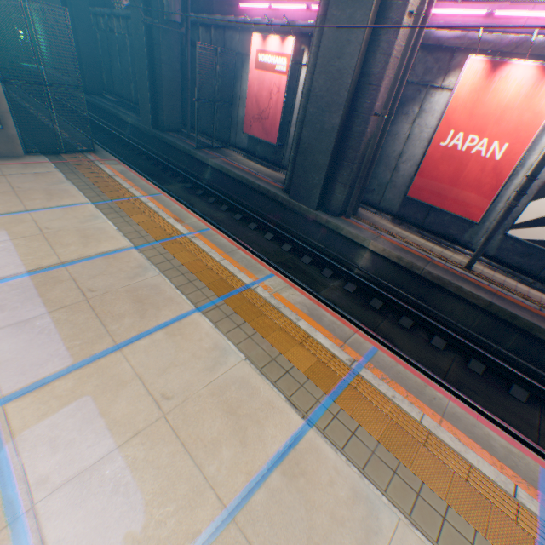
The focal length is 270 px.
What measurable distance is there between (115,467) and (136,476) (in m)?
0.30

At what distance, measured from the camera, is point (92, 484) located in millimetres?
3178

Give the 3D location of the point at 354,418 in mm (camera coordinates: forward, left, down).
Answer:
(4391, -1324, 2353)

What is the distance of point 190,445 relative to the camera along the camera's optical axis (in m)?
3.67

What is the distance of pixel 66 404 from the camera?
3.82m

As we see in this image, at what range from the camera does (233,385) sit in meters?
4.47

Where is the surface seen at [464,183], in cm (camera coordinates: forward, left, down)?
(925, -652, -302)

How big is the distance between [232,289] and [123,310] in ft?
7.47

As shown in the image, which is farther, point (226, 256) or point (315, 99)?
point (315, 99)

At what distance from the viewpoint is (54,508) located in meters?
2.96

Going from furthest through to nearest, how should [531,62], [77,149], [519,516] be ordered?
[77,149] → [531,62] → [519,516]

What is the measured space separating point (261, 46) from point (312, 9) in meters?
2.64

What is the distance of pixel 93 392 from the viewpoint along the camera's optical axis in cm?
401

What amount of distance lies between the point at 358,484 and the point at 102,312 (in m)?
5.13

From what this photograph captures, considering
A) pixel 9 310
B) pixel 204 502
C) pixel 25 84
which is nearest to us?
pixel 204 502

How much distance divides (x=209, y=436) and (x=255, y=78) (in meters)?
15.6

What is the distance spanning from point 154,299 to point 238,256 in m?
2.64

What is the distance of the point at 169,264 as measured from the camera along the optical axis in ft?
22.4

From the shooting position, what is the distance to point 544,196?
26.4ft

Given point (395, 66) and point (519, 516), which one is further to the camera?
point (395, 66)

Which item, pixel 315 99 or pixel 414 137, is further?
pixel 414 137

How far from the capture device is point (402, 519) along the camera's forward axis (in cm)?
341

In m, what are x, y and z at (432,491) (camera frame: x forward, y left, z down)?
(3.74, -2.19, 3.01)
